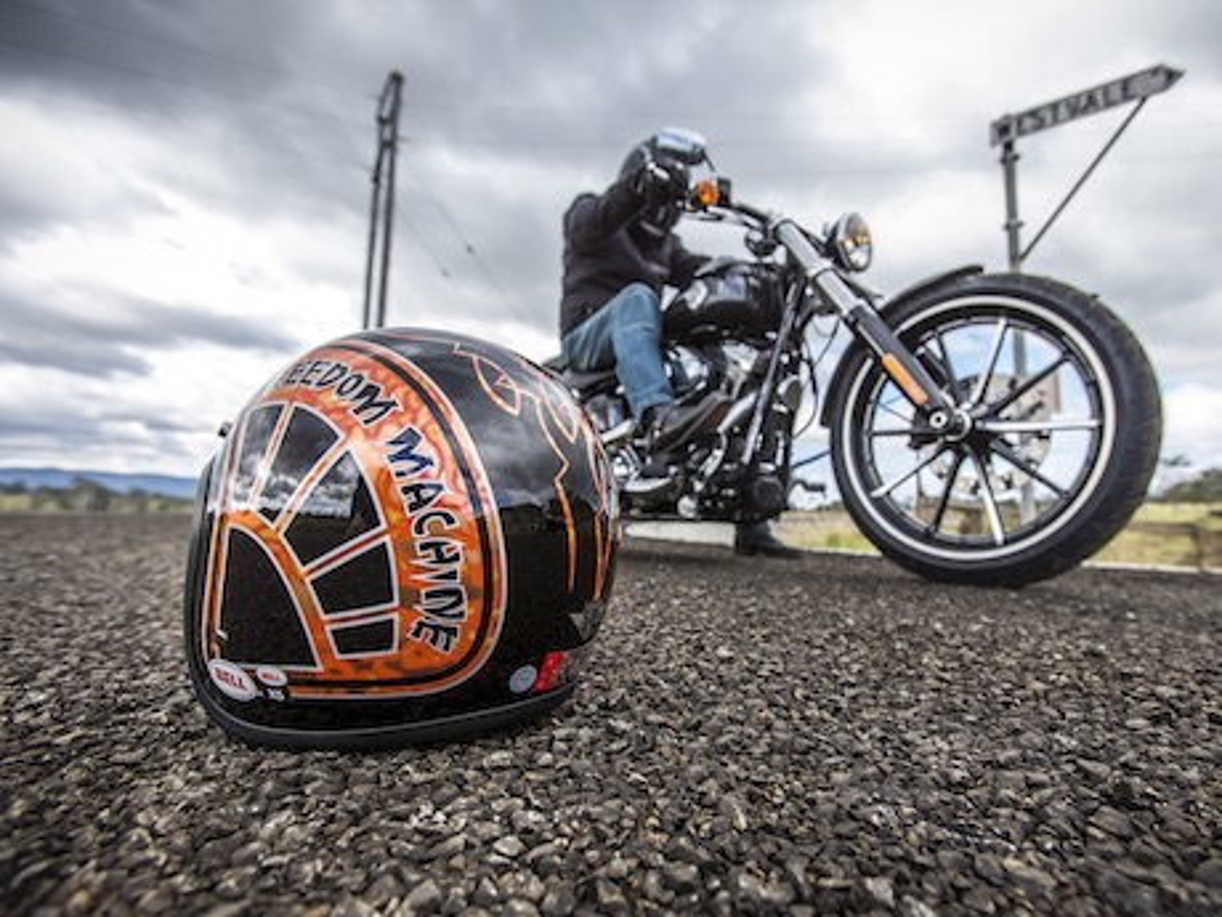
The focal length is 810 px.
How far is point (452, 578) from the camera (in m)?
0.976
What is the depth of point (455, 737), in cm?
98.7
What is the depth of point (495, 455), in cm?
101.7
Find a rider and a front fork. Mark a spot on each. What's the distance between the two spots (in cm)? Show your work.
Rider: at (630, 301), depth ~ 231.4 cm
Front fork: at (875, 336), depth ~ 199.5 cm
Offset in the image plane ~ 61.1 cm
Depth offset = 231.4 - 199.5 = 31.9 cm
Distance = sqrt(offset in the image plane**2 + depth offset**2) = sqrt(61.1**2 + 31.9**2) = 68.9 cm
